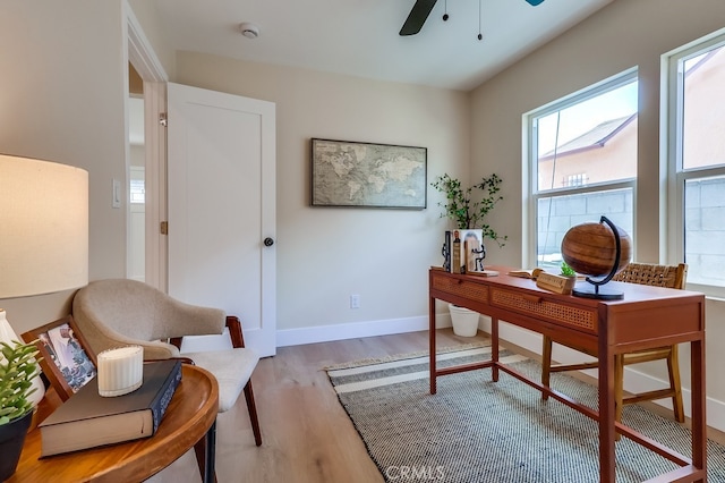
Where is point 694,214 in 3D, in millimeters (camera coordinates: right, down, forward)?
(1827, -146, 1817)

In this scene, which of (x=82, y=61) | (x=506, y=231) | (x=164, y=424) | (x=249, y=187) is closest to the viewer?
(x=164, y=424)

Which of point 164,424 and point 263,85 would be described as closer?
point 164,424

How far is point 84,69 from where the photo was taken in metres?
1.21

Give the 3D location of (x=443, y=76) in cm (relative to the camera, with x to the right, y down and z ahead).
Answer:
(77, -156, 313)

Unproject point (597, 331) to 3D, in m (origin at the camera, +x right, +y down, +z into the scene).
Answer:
(0.74, 0.28, 1.04)

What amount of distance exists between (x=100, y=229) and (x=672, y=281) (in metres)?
2.55

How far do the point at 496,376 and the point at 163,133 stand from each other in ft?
9.36

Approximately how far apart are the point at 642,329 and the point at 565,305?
0.71ft

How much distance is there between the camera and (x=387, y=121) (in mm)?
3199

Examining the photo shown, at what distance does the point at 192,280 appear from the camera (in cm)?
243

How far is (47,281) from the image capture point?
2.05 feet

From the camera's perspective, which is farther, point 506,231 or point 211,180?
point 506,231

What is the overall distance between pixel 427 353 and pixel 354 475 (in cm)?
144

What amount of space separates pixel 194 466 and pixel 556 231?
281cm

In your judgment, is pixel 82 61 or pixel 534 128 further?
pixel 534 128

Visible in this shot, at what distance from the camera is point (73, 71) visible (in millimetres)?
1137

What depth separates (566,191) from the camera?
255 centimetres

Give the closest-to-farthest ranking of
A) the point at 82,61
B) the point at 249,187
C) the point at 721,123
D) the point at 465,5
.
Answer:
the point at 82,61, the point at 721,123, the point at 465,5, the point at 249,187

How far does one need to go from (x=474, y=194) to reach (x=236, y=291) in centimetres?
248

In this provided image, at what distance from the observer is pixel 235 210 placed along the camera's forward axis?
2.55m

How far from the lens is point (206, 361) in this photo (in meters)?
1.42

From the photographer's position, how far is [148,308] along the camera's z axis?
150 centimetres
